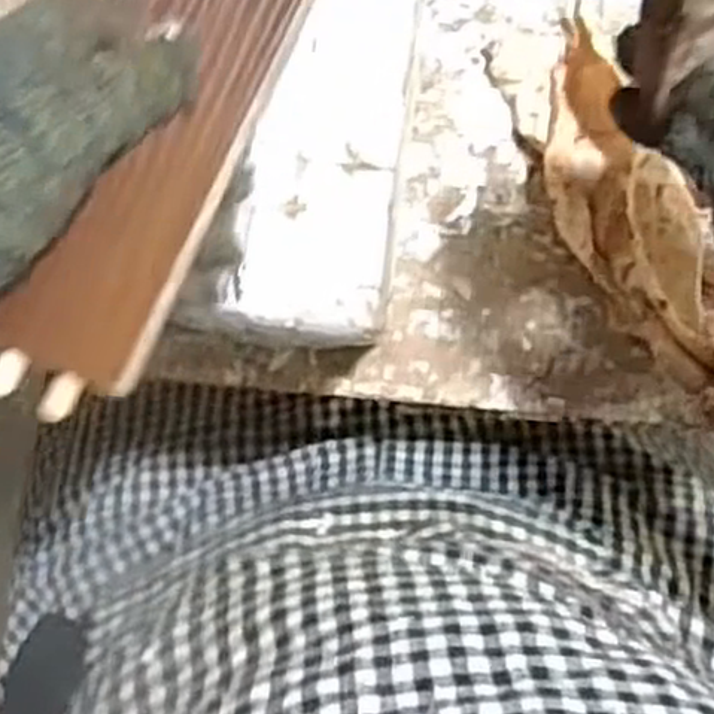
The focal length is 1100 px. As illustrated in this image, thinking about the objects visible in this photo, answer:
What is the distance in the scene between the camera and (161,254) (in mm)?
356

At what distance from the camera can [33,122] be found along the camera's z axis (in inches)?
13.00

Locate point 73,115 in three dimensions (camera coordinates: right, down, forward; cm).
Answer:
(-8.8, -7.5, 33.6)

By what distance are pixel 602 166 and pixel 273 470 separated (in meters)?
0.237

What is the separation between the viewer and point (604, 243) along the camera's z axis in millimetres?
498

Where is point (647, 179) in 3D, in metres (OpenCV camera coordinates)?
(0.125, -0.076, 0.462)

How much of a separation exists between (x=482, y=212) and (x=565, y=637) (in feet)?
0.839

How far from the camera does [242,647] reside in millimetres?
334

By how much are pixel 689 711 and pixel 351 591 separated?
0.102 m

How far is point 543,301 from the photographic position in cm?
52.0

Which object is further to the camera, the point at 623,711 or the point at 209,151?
the point at 209,151

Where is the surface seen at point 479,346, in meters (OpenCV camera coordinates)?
(0.057, -0.006, 0.519)

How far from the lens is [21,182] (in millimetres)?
329

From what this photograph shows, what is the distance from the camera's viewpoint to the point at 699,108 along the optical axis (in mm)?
314

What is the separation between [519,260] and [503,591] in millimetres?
222

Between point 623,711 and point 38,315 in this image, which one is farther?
point 38,315

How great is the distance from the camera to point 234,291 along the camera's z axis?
413 millimetres

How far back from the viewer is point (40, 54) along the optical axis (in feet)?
1.139

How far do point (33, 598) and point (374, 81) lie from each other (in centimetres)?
34.1
